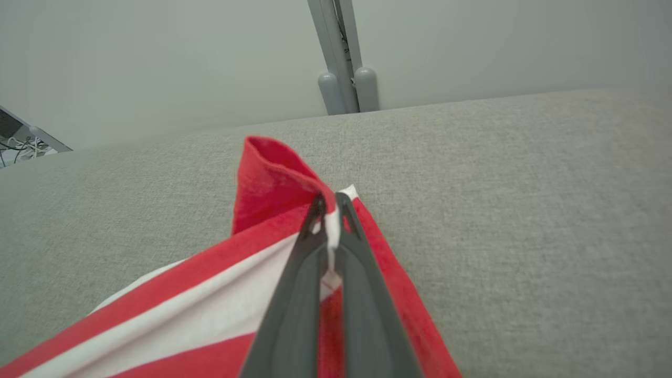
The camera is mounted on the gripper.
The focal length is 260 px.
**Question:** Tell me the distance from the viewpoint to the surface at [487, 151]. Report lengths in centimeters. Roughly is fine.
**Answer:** roughly 17 cm

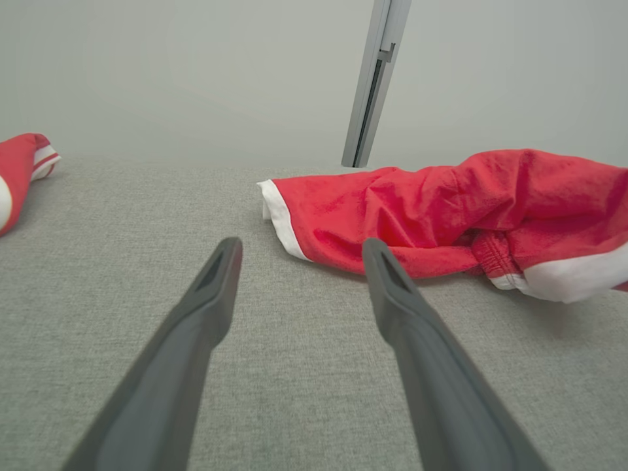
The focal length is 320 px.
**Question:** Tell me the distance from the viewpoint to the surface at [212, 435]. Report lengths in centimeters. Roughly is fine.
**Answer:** roughly 15 cm

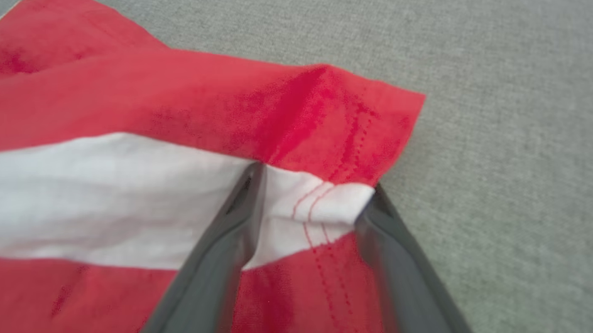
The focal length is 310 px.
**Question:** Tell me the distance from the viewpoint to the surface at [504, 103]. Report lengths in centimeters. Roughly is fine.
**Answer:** roughly 12 cm

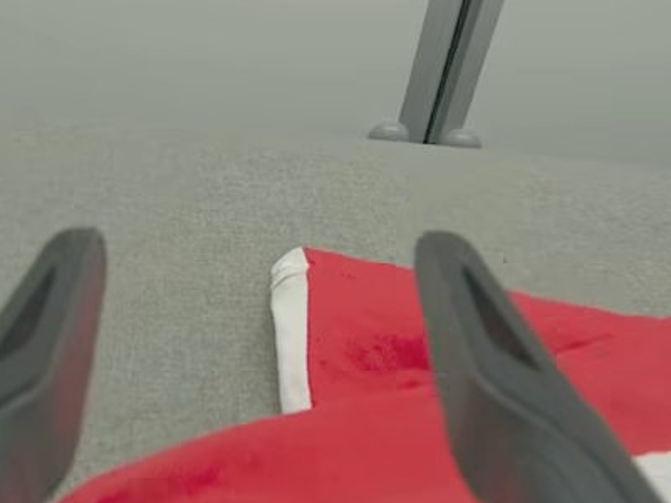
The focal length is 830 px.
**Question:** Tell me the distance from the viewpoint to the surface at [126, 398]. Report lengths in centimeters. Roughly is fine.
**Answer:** roughly 25 cm

